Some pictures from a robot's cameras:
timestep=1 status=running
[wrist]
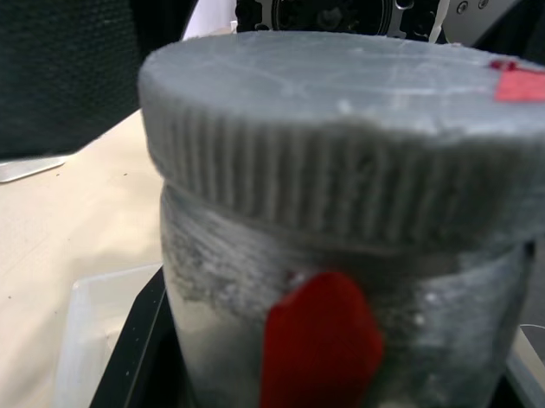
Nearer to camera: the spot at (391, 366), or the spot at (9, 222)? the spot at (391, 366)
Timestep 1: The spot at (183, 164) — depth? 0.06 meters
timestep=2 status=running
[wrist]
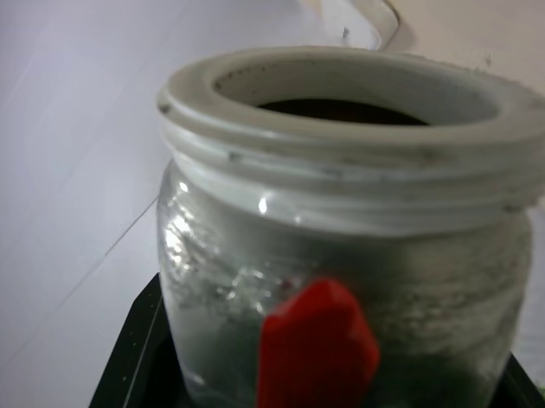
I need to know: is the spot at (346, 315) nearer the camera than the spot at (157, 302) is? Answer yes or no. no
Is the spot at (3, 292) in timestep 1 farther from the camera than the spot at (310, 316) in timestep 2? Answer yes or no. yes
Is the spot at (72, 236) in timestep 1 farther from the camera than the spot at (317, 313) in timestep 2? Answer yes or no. yes
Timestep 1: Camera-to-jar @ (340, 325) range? 0.06 meters
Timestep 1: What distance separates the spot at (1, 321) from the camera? 0.24 meters
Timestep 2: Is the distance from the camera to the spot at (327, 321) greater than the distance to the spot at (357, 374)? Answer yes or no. yes
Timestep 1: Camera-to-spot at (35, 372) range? 0.21 meters
